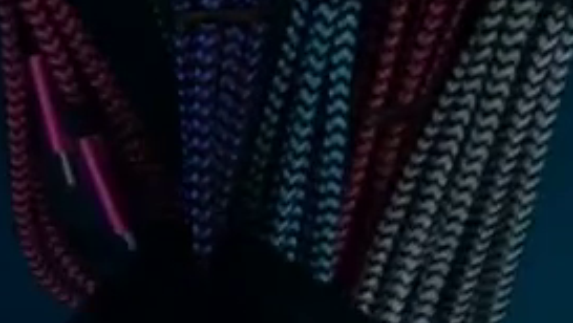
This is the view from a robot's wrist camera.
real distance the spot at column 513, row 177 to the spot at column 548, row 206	2.4 cm.
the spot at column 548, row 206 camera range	14.2 cm.
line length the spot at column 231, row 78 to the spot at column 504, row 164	5.0 cm.
